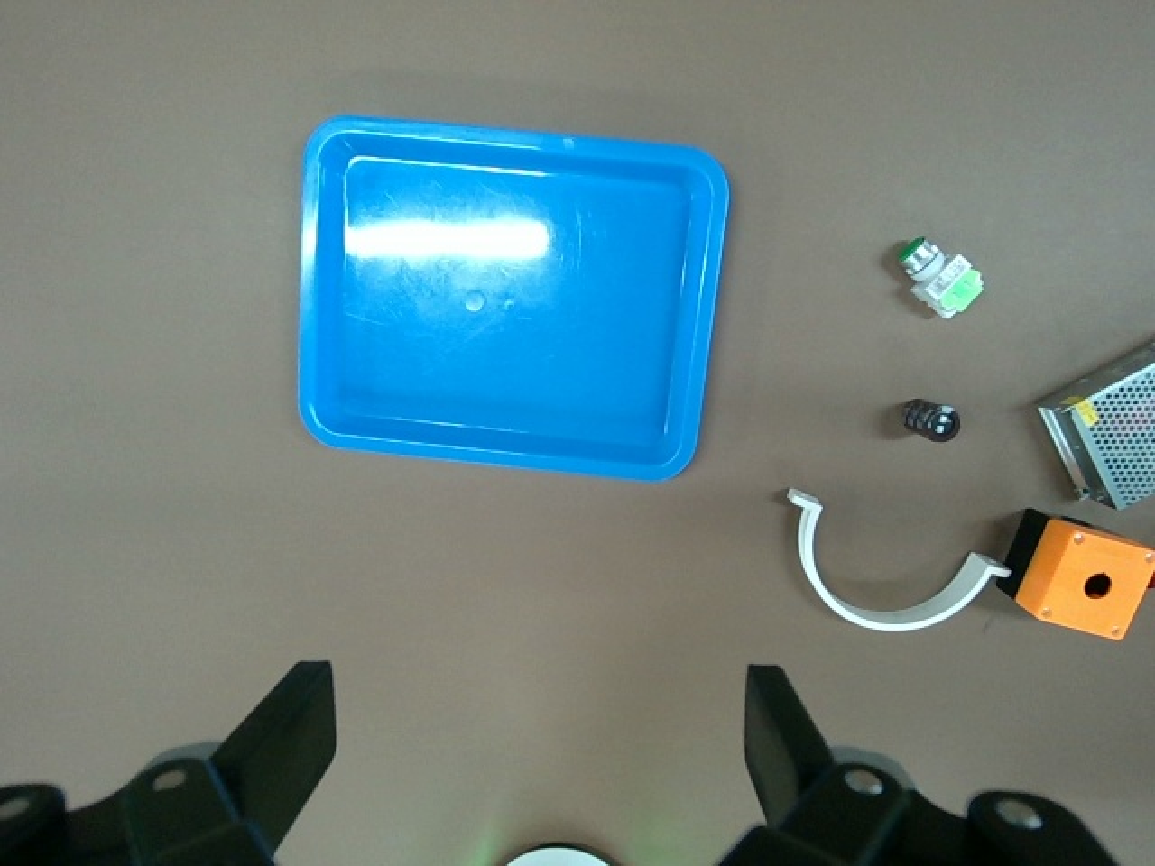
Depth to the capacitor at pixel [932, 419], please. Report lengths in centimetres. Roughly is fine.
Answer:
approximately 54 centimetres
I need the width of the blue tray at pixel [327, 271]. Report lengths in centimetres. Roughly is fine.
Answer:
approximately 33 centimetres
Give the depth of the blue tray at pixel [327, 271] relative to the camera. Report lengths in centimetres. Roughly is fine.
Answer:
approximately 57 centimetres
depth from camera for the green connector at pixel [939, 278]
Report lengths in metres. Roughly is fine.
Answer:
approximately 0.54 metres
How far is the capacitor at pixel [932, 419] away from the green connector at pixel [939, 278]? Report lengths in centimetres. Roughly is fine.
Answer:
approximately 11 centimetres
